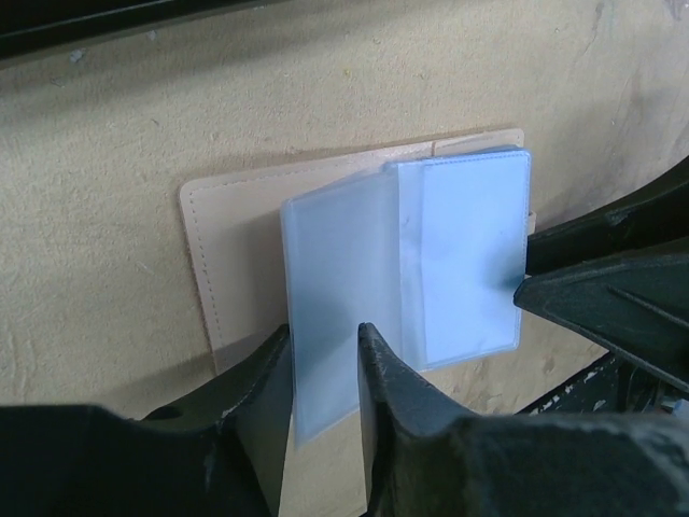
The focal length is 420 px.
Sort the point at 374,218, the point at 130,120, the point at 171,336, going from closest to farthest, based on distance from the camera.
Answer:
the point at 130,120 < the point at 171,336 < the point at 374,218

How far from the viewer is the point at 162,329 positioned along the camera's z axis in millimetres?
134

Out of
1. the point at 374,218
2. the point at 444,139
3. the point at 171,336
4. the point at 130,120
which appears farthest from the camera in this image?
the point at 444,139

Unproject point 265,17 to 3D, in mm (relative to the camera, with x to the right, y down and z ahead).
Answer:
(-26, -75, 127)

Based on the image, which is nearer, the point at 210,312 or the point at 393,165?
the point at 210,312

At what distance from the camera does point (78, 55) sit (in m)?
0.105

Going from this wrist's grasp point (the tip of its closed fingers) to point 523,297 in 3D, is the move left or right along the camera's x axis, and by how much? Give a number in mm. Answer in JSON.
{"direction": "right", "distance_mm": 83}

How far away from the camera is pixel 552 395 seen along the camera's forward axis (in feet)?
0.966

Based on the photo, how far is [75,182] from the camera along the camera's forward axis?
4.38 inches

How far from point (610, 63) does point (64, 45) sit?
0.262 m

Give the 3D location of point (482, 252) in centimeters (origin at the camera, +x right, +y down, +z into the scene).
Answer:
(5.8, -0.4, 18.3)

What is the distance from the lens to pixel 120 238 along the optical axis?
0.121 metres

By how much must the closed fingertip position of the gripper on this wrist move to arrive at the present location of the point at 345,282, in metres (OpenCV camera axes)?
(0.006, -0.017, 0.007)

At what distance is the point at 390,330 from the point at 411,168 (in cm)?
6.7

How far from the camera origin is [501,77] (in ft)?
0.617

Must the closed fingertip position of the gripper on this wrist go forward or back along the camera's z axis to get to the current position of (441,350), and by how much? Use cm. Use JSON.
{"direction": "forward", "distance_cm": 4.4}

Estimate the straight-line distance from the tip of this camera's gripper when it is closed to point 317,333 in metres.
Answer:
0.005

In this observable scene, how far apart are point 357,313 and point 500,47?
13.3cm

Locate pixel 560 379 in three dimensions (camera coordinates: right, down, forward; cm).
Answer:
(15.1, 8.4, 29.7)

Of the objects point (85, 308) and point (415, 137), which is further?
point (415, 137)

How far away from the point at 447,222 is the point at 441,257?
0.050ft

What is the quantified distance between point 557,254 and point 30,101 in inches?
8.30

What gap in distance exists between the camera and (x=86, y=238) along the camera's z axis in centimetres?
11.6

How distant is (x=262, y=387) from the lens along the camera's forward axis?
87 millimetres

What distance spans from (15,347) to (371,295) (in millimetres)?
113

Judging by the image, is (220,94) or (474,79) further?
(474,79)

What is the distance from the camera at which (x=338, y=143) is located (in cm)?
15.2
